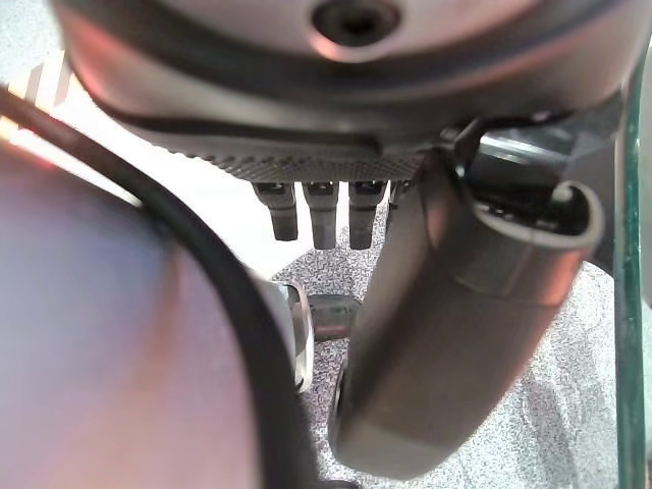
Question: Distance from camera to the surface at (322,278): does it exceed 900 millimetres?
Answer: No

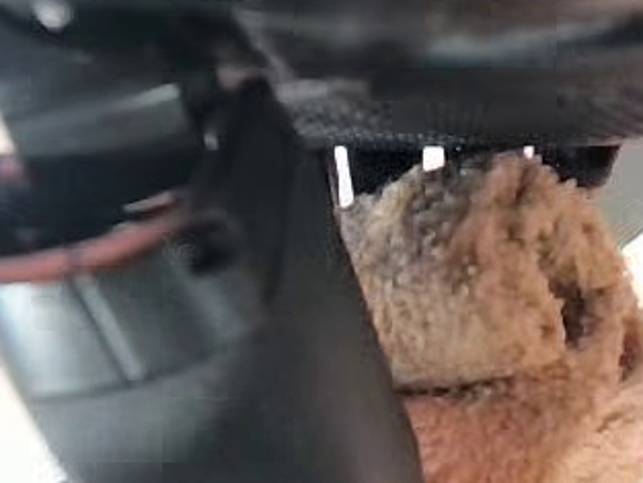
Question: Distance from camera to the surface at (528,130): does it exceed 45 millimetres?
Answer: Yes

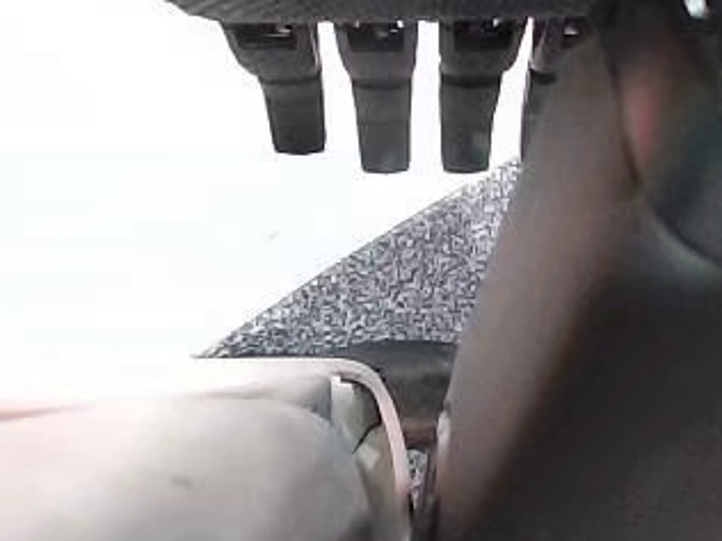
Question: Distance from camera to the surface at (682,138): does it exceed 100 millimetres?
Answer: No

